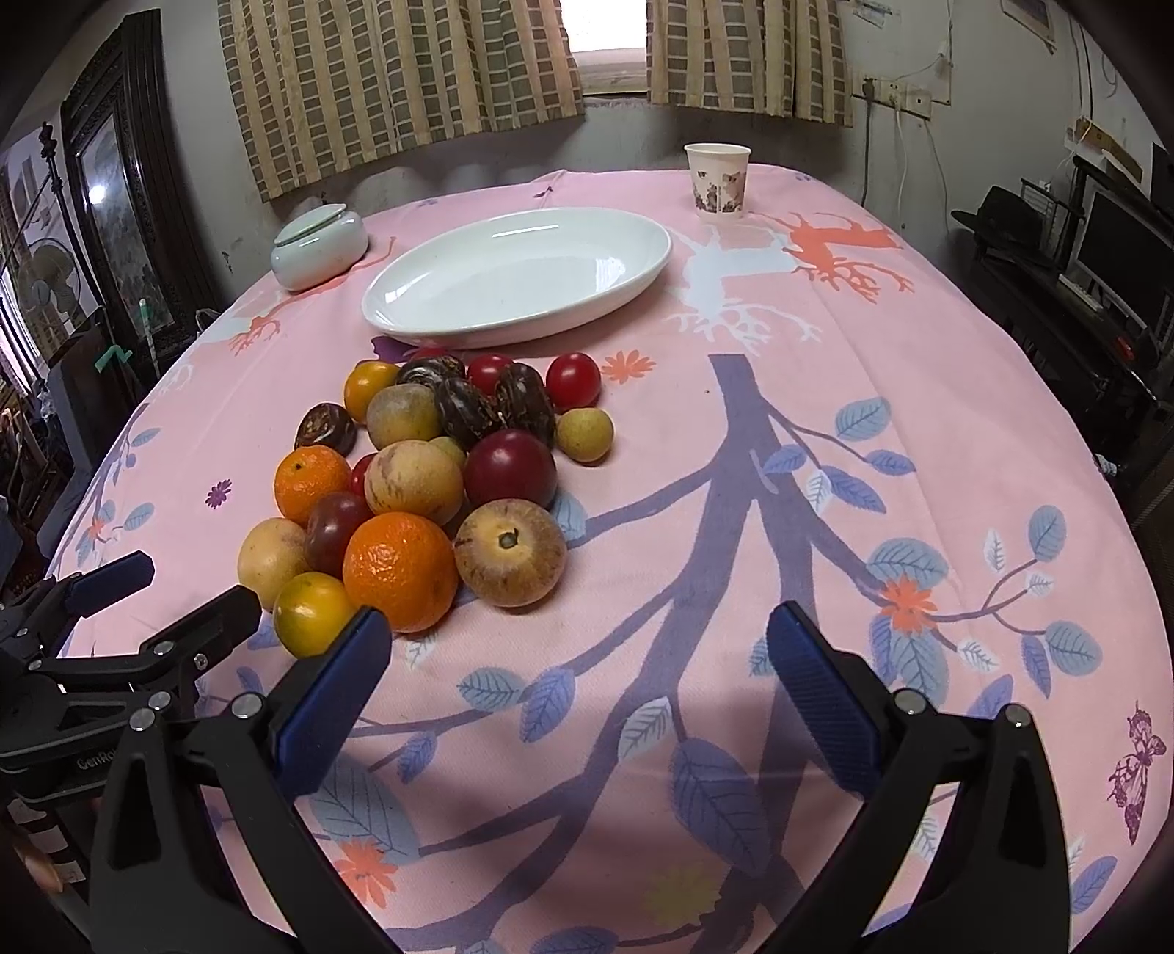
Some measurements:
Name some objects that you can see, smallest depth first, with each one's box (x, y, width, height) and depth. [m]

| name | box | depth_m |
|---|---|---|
| yellow tomato | [273, 572, 83, 86] | 0.147 |
| orange fruit | [343, 512, 116, 121] | 0.149 |
| round brown fruit | [454, 499, 113, 109] | 0.159 |
| round brown fruit | [365, 440, 99, 85] | 0.168 |
| round brown fruit | [237, 517, 73, 94] | 0.169 |
| round brown fruit | [305, 491, 68, 87] | 0.170 |
| round brown fruit | [464, 429, 93, 78] | 0.184 |
| orange fruit | [274, 445, 76, 82] | 0.197 |
| red tomato | [350, 453, 26, 46] | 0.201 |
| round brown fruit | [556, 407, 58, 57] | 0.207 |
| round brown fruit | [367, 384, 75, 66] | 0.209 |
| red tomato | [545, 352, 56, 60] | 0.232 |
| round brown fruit | [294, 403, 63, 53] | 0.240 |
| red tomato | [467, 353, 46, 45] | 0.244 |
| orange fruit | [343, 360, 55, 64] | 0.245 |
| white oval plate | [362, 208, 309, 141] | 0.362 |
| white paper cup | [685, 143, 66, 78] | 0.374 |
| white ceramic jar | [270, 203, 98, 88] | 0.433 |

